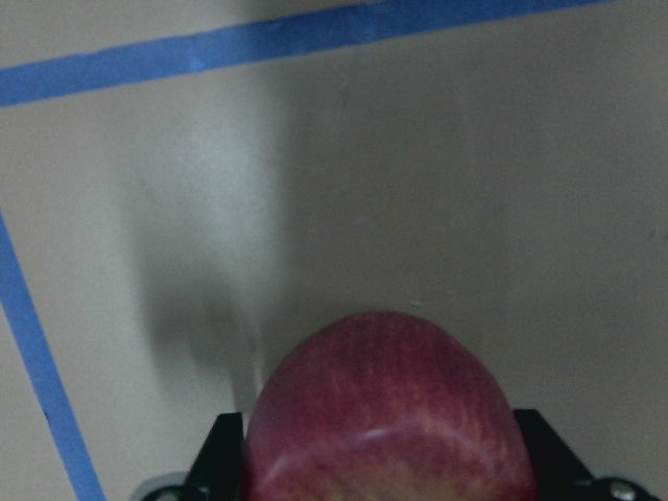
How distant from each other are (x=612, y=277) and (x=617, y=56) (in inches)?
2.54

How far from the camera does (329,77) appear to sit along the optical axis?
0.435ft

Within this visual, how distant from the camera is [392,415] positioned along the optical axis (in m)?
0.110

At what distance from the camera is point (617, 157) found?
0.460 ft

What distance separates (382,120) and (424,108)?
12mm

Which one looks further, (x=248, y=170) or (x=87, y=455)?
(x=87, y=455)

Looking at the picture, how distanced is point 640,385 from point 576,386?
0.86 inches

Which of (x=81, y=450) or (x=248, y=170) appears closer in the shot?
(x=248, y=170)

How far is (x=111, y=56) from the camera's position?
0.426ft

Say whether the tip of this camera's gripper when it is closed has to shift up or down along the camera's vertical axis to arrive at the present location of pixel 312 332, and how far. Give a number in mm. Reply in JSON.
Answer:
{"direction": "up", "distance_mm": 32}

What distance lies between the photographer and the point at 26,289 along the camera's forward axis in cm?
14.7

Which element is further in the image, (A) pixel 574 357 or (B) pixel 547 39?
(A) pixel 574 357

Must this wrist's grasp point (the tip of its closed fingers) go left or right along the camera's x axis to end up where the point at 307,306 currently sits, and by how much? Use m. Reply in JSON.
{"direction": "left", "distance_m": 0.022}

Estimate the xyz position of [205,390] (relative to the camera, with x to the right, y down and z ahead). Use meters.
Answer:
(-0.043, 0.045, 0.159)

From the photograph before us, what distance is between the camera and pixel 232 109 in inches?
5.29

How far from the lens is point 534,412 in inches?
5.55

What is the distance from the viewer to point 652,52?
0.132 m

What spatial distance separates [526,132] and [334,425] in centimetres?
9.6

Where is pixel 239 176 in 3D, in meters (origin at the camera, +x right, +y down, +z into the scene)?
(-0.028, -0.022, 0.140)

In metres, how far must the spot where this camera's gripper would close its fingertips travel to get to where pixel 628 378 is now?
0.086

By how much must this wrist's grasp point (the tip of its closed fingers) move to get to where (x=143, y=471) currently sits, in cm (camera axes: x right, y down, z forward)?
(-7.9, 1.8, 0.7)

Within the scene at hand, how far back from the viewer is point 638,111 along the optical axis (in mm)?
137

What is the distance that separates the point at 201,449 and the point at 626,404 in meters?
0.138

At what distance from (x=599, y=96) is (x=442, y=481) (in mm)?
111

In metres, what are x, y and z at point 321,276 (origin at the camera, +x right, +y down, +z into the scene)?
(-0.005, 0.007, 0.149)
